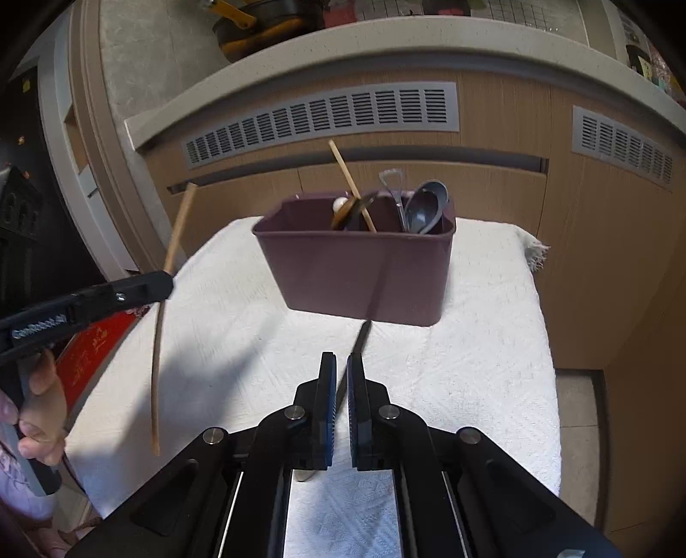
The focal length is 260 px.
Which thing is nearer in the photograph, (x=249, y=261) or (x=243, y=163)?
(x=249, y=261)

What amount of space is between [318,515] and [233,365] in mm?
175

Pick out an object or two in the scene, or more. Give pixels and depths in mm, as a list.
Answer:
- tilted dark metal spoon (358, 344): 253 mm

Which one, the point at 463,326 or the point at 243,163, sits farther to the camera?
the point at 243,163

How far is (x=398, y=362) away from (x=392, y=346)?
0.067ft

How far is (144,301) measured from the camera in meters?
0.132

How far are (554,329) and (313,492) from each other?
2.016 feet

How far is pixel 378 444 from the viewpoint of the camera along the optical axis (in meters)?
0.073

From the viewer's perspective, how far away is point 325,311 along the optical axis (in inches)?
11.42

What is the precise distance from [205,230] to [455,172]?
639 millimetres

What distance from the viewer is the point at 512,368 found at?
19.7 centimetres

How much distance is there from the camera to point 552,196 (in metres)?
0.310

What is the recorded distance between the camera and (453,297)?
27.7cm

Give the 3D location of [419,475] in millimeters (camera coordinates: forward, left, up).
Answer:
(53, -20, -47)

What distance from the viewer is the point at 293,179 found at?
473mm

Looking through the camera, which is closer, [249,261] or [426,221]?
[426,221]

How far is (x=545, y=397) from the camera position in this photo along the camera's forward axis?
16.6 cm

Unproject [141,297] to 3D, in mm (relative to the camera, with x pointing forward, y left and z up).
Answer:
(130, 124, -4)
